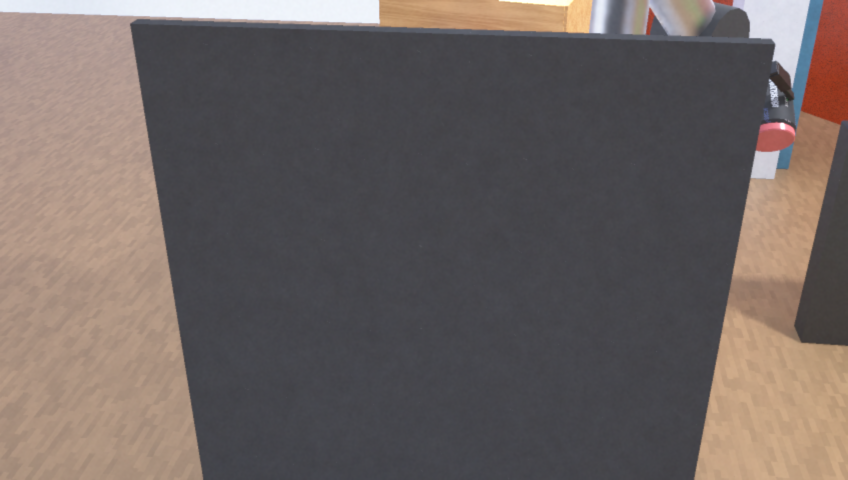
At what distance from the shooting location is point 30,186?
3758mm

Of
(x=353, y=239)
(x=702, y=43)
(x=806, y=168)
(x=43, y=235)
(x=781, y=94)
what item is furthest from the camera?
(x=806, y=168)

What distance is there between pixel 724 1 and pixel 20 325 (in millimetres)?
3796

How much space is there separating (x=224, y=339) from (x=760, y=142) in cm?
100.8

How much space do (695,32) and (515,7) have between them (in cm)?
51.9

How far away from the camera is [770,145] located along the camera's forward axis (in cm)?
159.2

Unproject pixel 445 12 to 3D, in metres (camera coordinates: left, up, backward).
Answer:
(-0.045, 0.475, -1.863)

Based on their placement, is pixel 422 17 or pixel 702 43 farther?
pixel 422 17

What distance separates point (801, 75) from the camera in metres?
3.69

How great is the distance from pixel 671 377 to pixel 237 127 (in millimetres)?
590

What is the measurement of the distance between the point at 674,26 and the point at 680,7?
4.5 cm

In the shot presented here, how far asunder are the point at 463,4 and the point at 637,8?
0.67 metres

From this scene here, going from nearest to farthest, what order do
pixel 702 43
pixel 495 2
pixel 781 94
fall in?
pixel 702 43
pixel 781 94
pixel 495 2

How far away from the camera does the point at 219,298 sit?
1.11 m

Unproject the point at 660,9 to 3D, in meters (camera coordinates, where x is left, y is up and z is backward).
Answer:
(-0.351, 0.342, -1.323)

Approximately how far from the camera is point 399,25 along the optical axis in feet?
6.28

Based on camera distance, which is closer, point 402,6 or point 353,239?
point 353,239

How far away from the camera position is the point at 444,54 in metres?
0.93

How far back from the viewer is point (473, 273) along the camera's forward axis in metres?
1.04

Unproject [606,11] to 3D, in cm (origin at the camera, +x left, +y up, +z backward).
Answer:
(-25.2, 31.5, -123.2)

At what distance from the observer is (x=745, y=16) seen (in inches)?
54.75

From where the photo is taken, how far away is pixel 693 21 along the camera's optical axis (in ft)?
4.41
